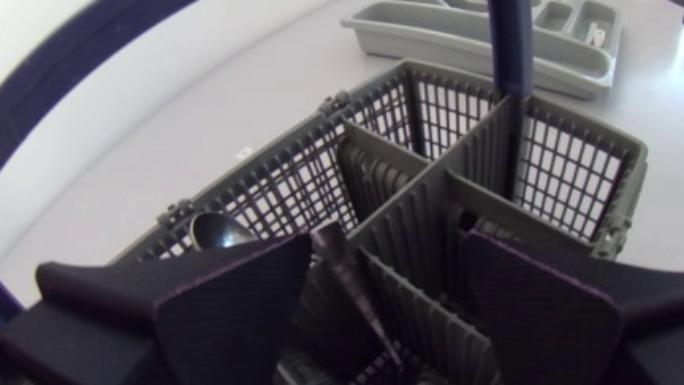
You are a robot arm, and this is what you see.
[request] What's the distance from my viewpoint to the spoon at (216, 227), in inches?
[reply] 6.1 in
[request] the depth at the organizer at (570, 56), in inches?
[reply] 13.4 in
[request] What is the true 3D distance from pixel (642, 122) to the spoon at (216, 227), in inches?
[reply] 15.1 in
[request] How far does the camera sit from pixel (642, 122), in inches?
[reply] 10.5 in
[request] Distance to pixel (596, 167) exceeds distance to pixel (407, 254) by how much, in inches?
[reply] 3.5 in
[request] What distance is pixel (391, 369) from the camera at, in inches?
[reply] 7.4 in
